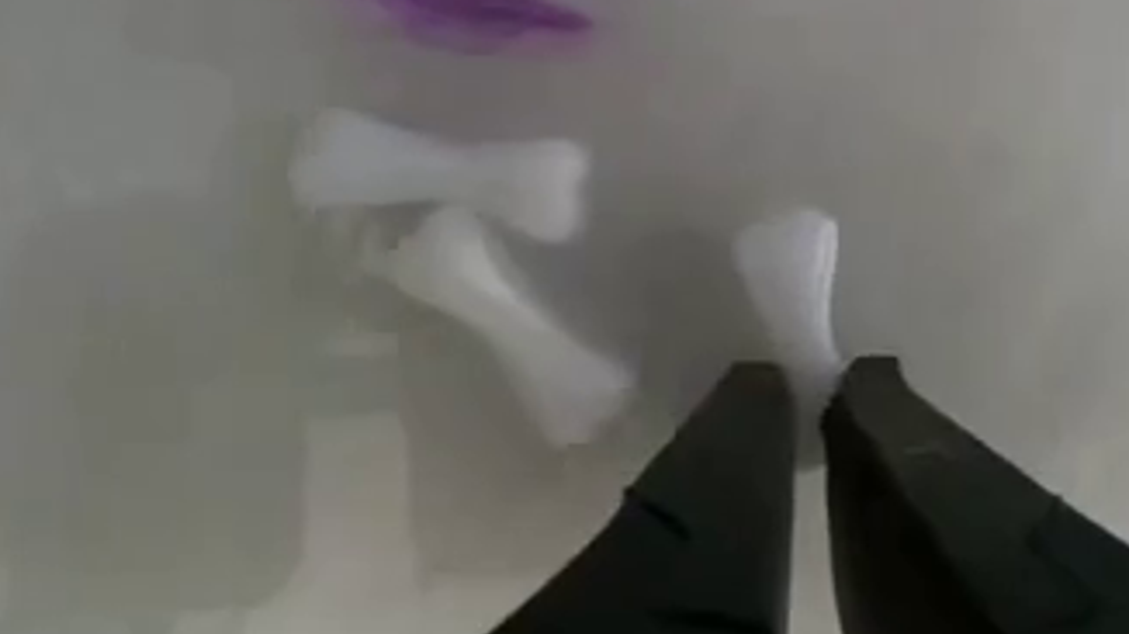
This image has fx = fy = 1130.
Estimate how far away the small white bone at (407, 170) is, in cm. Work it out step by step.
Real span: about 2.5 cm
Endpoints: (297, 156), (582, 194)
Span in pixels = sqrt((582 - 297)^2 + (194 - 156)^2) = 288 px
Depth = focal length * real span / span in pixels = 1130 * 2.5 / 288 = 9.8 cm
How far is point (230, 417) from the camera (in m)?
0.100
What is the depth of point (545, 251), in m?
0.102
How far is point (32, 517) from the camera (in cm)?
9.8
